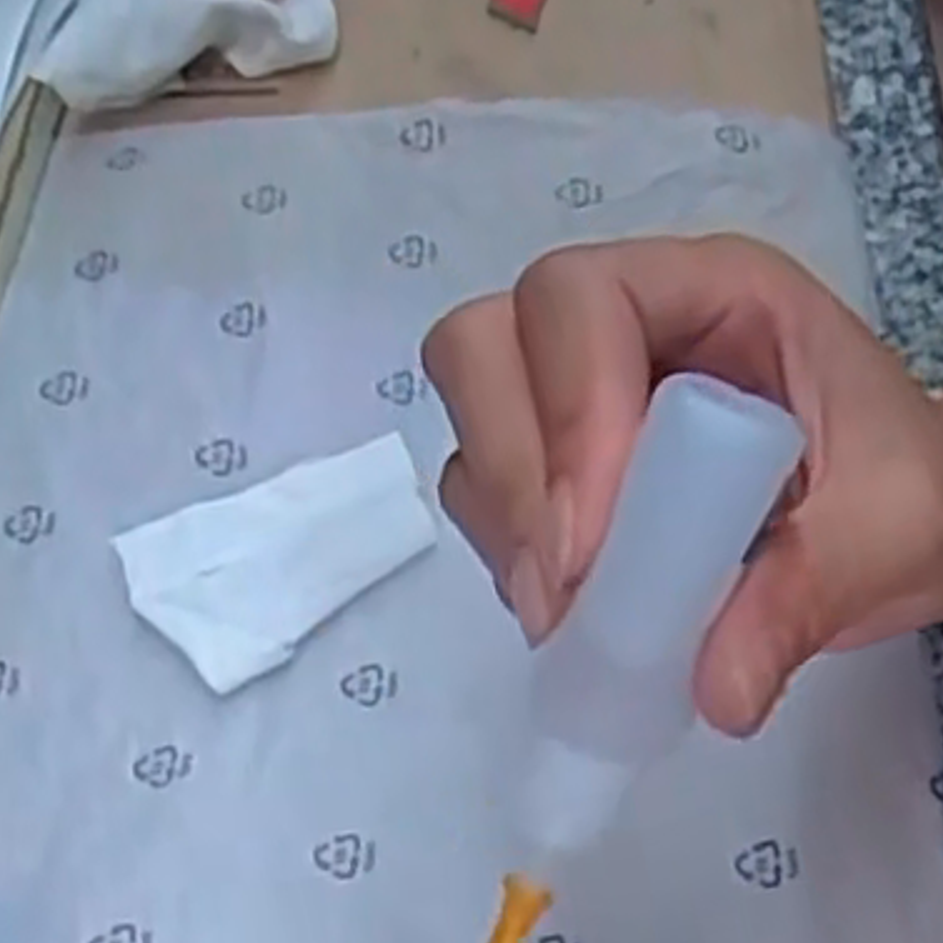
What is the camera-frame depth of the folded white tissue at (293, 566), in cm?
34.3
